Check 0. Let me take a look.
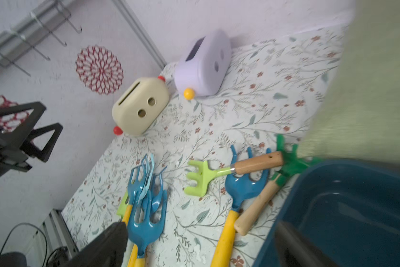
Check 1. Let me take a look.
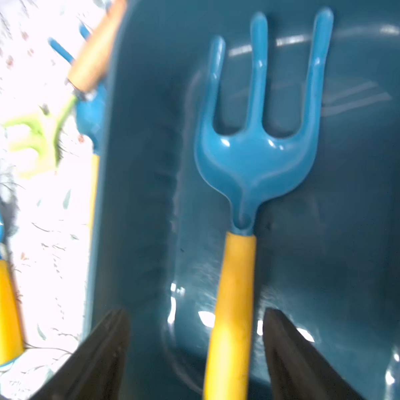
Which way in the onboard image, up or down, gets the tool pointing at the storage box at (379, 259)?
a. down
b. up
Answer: b
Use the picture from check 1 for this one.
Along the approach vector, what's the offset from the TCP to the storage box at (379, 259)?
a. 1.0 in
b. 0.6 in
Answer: a
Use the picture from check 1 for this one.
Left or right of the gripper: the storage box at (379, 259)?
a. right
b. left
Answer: a
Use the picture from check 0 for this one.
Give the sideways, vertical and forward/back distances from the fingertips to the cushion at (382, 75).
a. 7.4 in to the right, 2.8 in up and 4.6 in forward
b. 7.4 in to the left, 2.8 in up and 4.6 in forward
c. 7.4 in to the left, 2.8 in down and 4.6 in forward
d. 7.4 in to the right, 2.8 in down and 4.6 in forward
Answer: a
